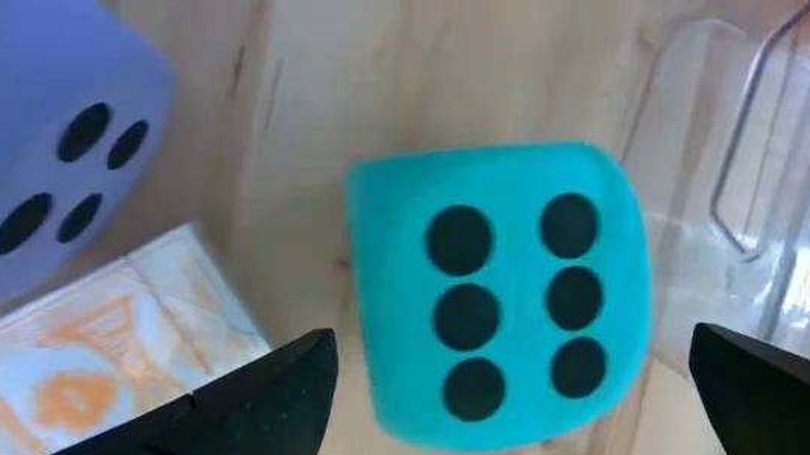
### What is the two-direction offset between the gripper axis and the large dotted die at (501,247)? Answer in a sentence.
The offset is 0.5 centimetres to the left and 1.8 centimetres up.

